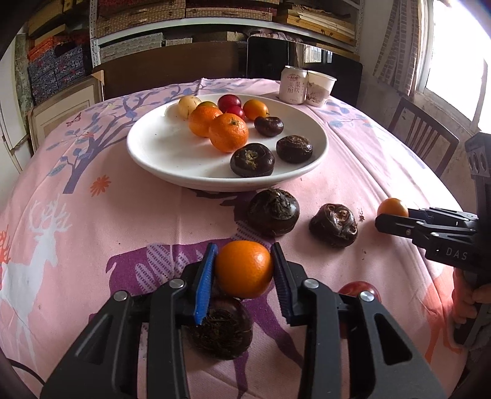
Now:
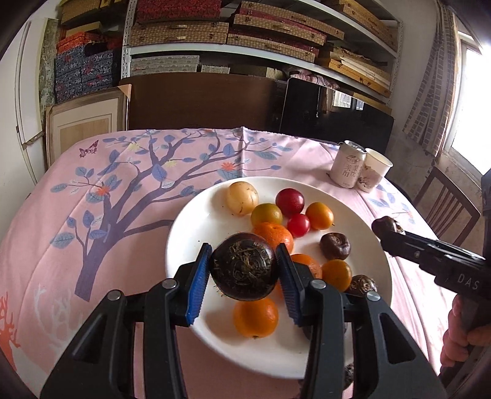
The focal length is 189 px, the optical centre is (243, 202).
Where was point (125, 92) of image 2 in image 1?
[98, 78]
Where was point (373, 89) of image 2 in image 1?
[337, 39]
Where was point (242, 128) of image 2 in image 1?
[202, 79]
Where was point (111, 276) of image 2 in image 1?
[92, 173]
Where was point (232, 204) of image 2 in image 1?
[181, 111]
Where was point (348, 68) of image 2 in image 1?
[307, 21]
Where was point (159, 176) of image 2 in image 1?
[131, 115]
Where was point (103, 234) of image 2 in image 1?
[88, 155]
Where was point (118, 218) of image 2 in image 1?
[100, 143]
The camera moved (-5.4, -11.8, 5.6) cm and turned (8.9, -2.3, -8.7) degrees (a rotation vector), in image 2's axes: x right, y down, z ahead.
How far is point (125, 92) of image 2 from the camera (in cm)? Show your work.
In image 1: (98, 78)
Lens distortion: too large to triangulate
Estimated depth ~ 72.6 cm
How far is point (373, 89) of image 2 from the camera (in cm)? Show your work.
In image 1: (337, 39)
Lens distortion: too large to triangulate
Estimated depth ~ 95.1 cm
